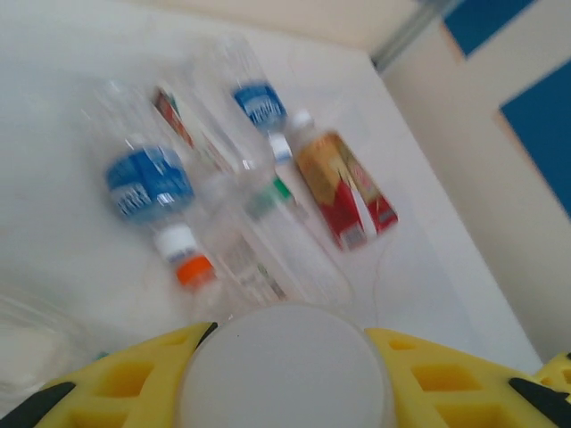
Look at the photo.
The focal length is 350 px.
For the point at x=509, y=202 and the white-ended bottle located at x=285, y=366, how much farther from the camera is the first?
The point at x=509, y=202 is 565 millimetres farther back.

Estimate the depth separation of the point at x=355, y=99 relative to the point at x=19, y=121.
Depth difference is 318 millimetres.

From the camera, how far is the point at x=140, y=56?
Its depth is about 405 millimetres.

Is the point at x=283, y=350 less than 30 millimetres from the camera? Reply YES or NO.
NO

